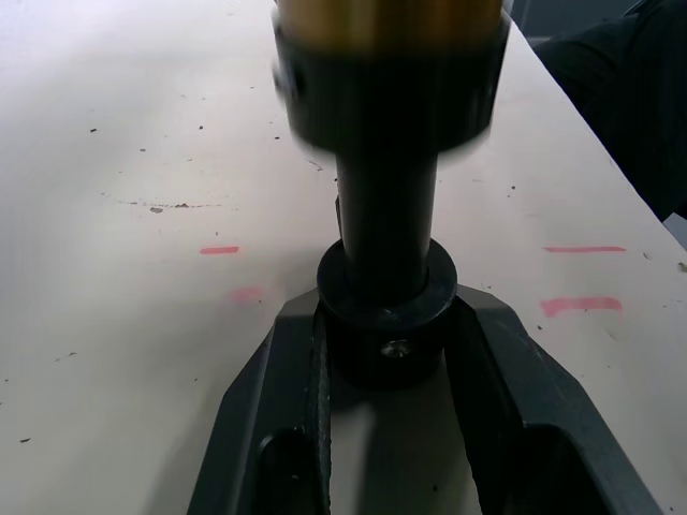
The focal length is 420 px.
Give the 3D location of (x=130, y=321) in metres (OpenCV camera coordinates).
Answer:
(-0.053, 0.016, 0.105)

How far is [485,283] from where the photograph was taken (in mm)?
112

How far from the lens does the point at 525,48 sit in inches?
8.32

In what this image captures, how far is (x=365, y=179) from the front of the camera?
63 millimetres

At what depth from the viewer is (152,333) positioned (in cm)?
10.3

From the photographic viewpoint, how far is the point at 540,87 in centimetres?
18.4

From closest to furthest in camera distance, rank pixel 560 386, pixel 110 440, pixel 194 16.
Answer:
pixel 560 386
pixel 110 440
pixel 194 16

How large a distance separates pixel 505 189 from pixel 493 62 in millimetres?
89

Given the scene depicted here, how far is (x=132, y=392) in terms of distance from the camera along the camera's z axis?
92 millimetres

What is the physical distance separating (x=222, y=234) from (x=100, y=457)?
0.065 metres

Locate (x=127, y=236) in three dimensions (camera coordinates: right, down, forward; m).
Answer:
(-0.065, -0.006, 0.127)

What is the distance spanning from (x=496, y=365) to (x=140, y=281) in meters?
0.094

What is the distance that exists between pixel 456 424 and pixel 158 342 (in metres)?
0.071

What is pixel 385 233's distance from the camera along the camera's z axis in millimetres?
69

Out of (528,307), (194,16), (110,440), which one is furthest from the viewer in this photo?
(194,16)

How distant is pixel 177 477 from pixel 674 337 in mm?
114

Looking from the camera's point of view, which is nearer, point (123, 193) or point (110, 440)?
point (110, 440)

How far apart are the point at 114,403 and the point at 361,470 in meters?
0.055

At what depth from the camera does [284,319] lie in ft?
0.258

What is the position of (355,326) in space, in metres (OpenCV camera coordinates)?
(0.002, 0.013, 0.076)

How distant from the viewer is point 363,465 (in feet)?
0.273

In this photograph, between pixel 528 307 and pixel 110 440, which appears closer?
pixel 110 440

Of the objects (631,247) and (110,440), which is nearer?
(110,440)
